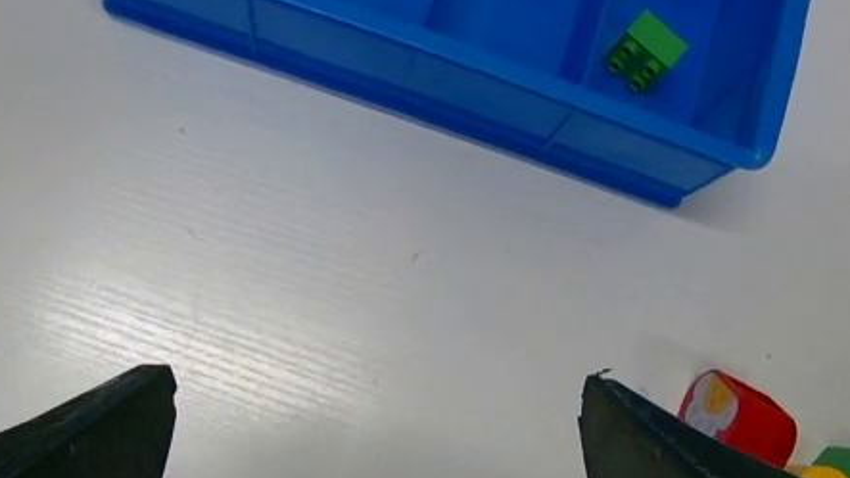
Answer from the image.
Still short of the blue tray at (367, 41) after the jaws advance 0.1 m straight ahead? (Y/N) Y.
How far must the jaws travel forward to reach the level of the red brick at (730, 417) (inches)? The red brick at (730, 417) is 4.1 in ahead.
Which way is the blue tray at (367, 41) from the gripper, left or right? I'm going with left.
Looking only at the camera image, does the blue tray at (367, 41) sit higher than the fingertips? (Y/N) Y.
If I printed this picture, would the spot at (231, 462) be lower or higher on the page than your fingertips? In the picture, the spot at (231, 462) appears lower than the fingertips.
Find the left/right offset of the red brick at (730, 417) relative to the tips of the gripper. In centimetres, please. Roughly 16.0 cm right.
